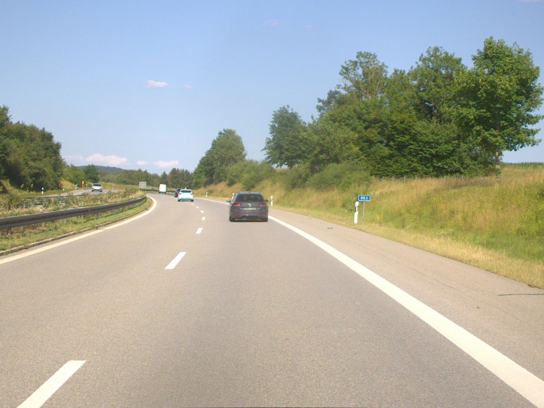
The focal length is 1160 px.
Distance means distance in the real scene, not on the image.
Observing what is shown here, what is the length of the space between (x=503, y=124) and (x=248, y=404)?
173 ft

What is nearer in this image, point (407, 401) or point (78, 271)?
point (407, 401)

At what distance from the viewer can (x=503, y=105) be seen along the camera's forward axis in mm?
58414

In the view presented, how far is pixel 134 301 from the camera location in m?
16.2

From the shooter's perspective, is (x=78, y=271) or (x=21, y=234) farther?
(x=21, y=234)

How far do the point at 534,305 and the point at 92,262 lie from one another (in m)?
11.9

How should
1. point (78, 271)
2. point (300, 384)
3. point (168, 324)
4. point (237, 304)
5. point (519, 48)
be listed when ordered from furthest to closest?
1. point (519, 48)
2. point (78, 271)
3. point (237, 304)
4. point (168, 324)
5. point (300, 384)

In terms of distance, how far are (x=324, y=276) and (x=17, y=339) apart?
9192mm

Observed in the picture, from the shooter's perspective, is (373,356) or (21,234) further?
(21,234)

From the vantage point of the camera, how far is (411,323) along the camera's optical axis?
44.6 feet

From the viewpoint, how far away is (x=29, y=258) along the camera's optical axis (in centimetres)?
2642

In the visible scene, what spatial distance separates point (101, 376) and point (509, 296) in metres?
8.77

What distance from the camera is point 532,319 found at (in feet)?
45.9

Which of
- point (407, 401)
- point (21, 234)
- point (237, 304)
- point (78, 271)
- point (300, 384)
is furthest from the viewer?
point (21, 234)

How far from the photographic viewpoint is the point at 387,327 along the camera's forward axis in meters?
13.2

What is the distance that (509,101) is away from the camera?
57766mm

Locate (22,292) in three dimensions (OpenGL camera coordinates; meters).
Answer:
(-3.76, -1.33, -17.57)

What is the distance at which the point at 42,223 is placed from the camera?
3390cm

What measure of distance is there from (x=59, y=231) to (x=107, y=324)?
2446cm

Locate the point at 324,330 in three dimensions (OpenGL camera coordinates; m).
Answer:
(0.58, -1.39, -12.89)

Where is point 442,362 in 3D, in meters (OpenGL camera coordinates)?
(1.54, -1.42, -10.53)

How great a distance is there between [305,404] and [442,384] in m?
1.54

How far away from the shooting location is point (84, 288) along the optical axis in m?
18.5
